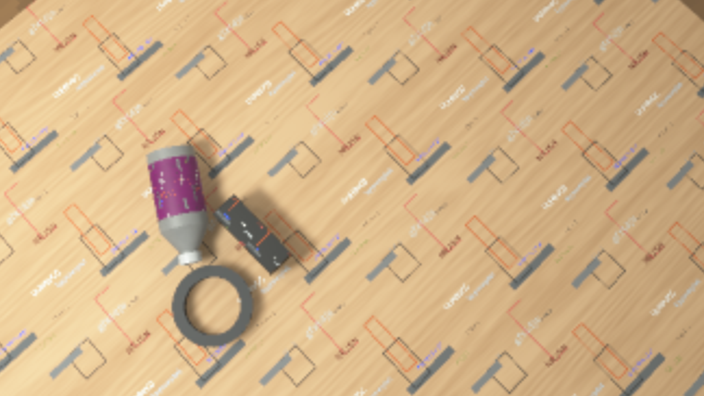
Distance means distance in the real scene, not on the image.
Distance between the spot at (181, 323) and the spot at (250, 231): 15.4 centimeters
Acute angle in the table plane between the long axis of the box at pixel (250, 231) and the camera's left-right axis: 45°
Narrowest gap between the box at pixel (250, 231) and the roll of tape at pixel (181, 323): 3.0 centimeters
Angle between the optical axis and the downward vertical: 10°
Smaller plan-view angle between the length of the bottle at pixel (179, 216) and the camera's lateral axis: 77°
